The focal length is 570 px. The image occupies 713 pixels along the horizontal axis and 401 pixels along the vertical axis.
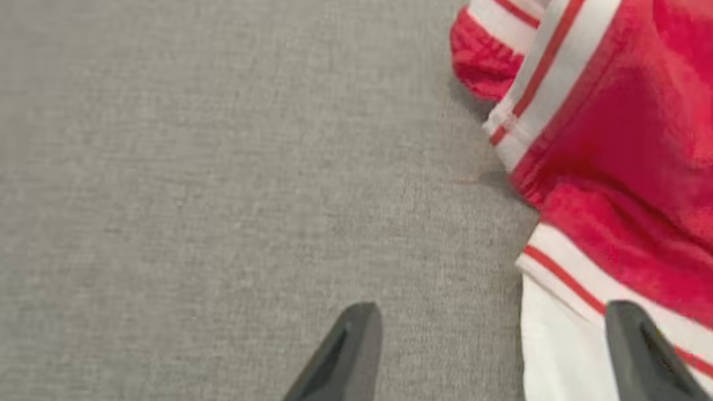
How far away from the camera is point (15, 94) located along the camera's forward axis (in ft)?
0.808

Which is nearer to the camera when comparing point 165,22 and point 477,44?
point 477,44

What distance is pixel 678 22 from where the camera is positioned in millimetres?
160

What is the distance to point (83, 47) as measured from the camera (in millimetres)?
261

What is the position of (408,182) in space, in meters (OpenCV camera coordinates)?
(0.018, -0.006, 0.207)

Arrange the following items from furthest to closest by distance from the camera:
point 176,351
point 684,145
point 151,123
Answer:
point 151,123
point 176,351
point 684,145

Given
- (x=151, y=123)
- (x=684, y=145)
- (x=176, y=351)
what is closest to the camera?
(x=684, y=145)

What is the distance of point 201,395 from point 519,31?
0.154 metres

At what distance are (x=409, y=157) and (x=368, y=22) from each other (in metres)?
0.081

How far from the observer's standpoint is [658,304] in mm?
156

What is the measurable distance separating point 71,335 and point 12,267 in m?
0.032

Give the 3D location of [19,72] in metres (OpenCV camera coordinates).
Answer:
(-0.125, -0.048, 0.254)

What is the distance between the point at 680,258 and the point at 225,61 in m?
0.189

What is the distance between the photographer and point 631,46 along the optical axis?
0.489 feet

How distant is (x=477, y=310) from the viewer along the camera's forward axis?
0.580 feet

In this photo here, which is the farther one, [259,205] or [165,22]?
[165,22]

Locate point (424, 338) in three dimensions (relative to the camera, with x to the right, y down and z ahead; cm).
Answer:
(2.0, 4.3, 17.4)

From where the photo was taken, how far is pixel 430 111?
0.743 ft

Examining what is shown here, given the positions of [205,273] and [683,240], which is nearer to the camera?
[683,240]

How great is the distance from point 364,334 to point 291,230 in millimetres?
104

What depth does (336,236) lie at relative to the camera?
19.6 cm

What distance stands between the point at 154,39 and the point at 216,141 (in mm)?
66

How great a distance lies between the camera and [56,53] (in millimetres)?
260
